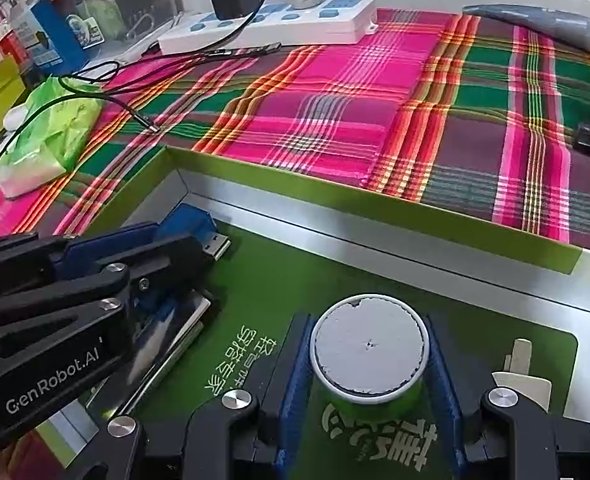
whether the white lid at (369, 350) is farther from the viewer than the spot at (119, 458)
Answer yes or no.

Yes.

Give the depth of the spot at (305, 331) relative to the camera. I need it in centimeters. Leave out the unit.

11.1

how far away is the spot at (143, 90) from the camera in this shot
I need it in centimeters. Leave out the unit.

36.5

distance from the white lid at (369, 350) to the spot at (119, 458), in centimeters? Leave out the unit.

7.1

